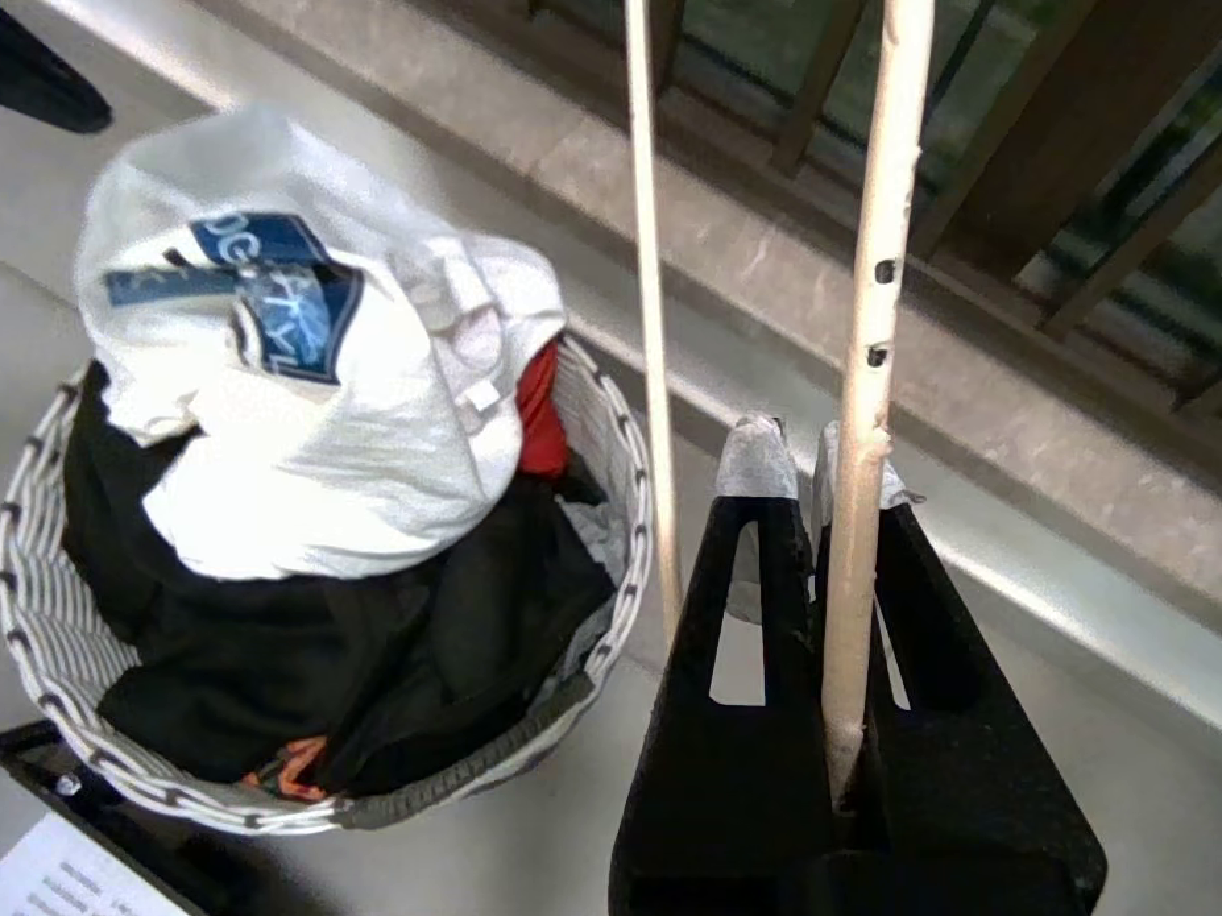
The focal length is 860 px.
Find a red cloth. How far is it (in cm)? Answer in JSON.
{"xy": [542, 426], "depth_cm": 57.4}
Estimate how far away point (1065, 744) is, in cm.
87.8
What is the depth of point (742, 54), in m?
0.66
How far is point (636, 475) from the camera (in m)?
0.53
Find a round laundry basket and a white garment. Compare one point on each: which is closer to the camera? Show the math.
Round laundry basket: at (73, 657), depth ≈ 46.3 cm
White garment: at (336, 340), depth ≈ 38.1 cm
Comparison: 38.1 < 46.3
Answer: white garment
